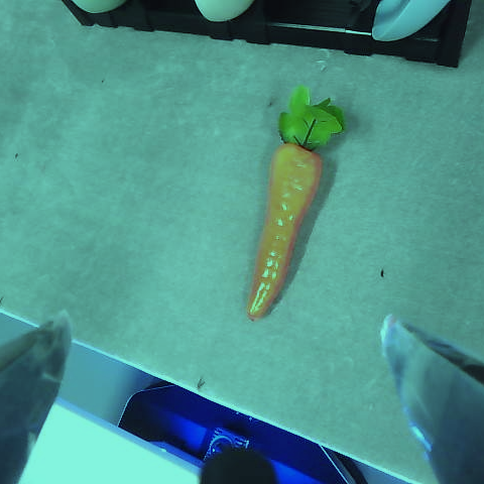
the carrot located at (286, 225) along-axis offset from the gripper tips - 215 millimetres
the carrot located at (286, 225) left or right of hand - Right
